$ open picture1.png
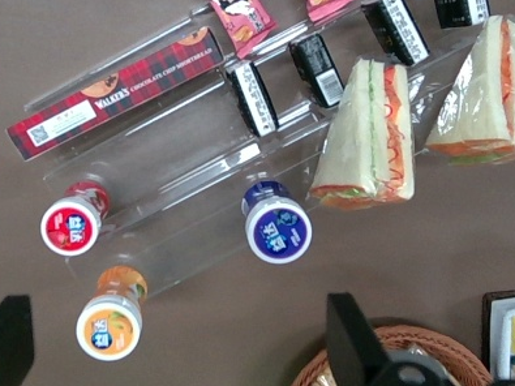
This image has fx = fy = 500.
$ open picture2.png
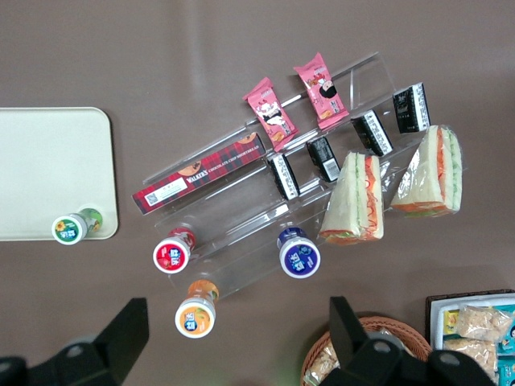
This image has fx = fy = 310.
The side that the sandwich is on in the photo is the right.
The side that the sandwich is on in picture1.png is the right.
